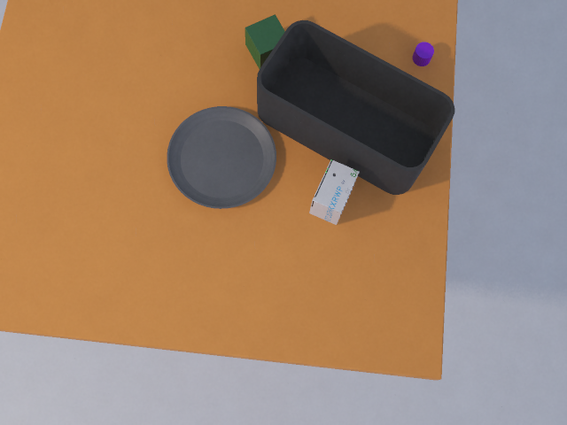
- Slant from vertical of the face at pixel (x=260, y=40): 90 deg
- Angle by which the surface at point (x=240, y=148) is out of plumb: 90 deg
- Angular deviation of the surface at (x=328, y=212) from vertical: 0 deg
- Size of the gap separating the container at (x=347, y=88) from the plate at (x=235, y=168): 0.005 m
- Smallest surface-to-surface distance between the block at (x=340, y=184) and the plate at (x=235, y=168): 0.065 m
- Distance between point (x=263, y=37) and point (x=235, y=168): 0.184 m
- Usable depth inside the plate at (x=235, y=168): 0.009 m
